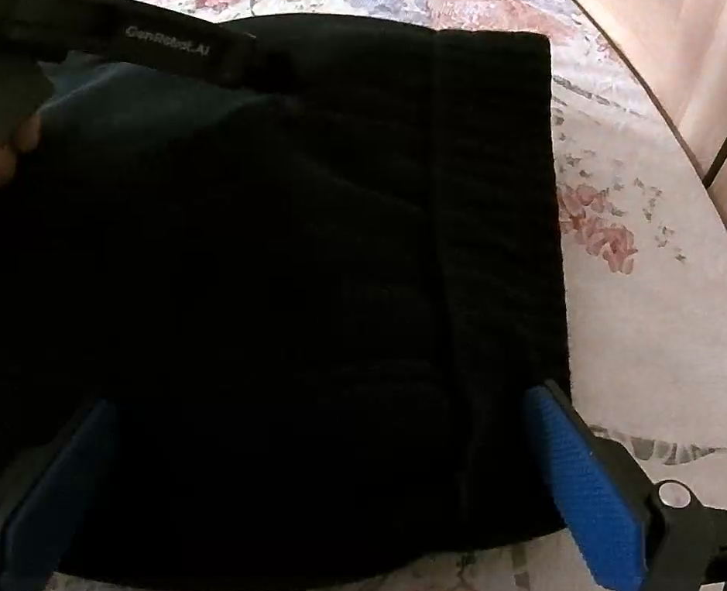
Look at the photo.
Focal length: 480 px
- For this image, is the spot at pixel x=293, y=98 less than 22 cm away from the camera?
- yes
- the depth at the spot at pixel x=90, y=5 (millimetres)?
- The camera is 109 mm from the spot at pixel x=90, y=5.
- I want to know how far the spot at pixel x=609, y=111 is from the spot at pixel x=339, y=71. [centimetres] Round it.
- Around 17 cm.
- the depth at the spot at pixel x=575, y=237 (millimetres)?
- 179 mm, roughly.
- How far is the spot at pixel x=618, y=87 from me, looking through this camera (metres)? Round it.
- The camera is 0.25 m from the spot at pixel x=618, y=87.
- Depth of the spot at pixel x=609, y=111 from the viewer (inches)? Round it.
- Maybe 9 in.
